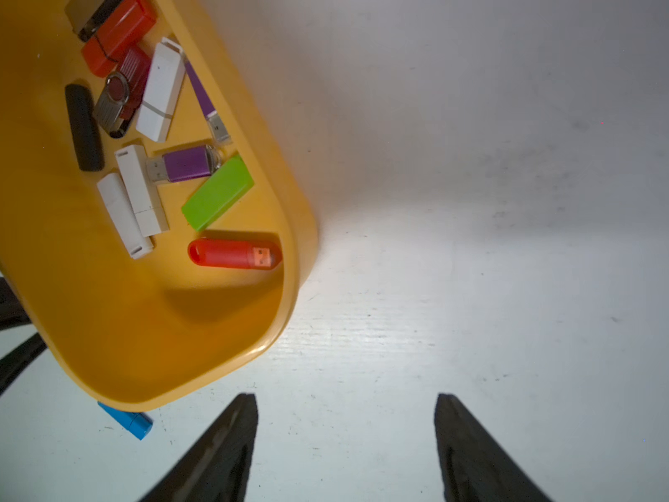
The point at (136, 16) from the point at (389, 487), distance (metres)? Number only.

0.327

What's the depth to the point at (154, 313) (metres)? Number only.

0.200

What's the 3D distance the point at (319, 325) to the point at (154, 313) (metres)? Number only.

0.118

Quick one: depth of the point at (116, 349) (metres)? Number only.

0.174

